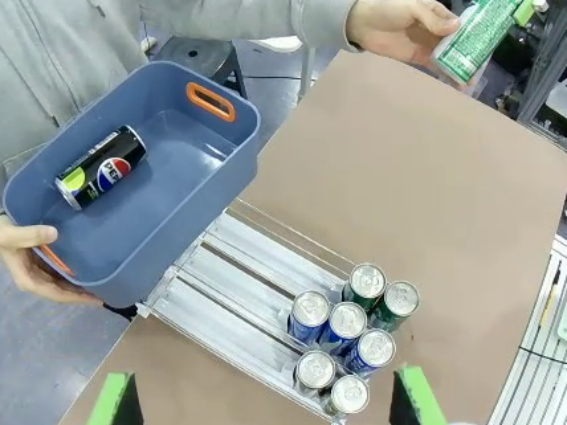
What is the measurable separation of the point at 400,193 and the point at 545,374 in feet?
1.64

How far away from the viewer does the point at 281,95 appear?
2.17m

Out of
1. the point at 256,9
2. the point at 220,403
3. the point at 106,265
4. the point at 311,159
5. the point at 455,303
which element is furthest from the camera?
the point at 311,159

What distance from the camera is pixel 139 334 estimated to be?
0.74 meters

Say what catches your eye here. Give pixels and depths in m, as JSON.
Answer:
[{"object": "dispenser", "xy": [239, 294], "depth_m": 0.775}, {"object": "bin", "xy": [219, 142], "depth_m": 0.624}]

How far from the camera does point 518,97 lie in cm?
210.8

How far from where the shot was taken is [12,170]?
57.0 cm

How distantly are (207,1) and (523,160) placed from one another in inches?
28.60

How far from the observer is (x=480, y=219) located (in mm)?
871

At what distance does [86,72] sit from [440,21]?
0.46m

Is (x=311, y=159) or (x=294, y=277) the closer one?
(x=294, y=277)

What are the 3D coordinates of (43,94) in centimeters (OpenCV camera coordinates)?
(-30.6, -15.4, 54.4)

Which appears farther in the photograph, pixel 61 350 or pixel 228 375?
pixel 61 350

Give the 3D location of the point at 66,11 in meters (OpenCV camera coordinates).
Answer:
(-0.271, -0.257, 0.523)

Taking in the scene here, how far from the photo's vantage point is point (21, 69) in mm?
501

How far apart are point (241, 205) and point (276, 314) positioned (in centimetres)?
21.1

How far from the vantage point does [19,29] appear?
1.556ft

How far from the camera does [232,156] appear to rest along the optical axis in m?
0.52
